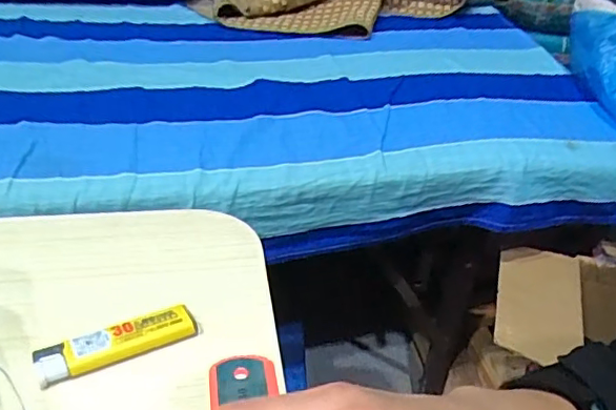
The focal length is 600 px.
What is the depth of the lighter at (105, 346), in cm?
32.1
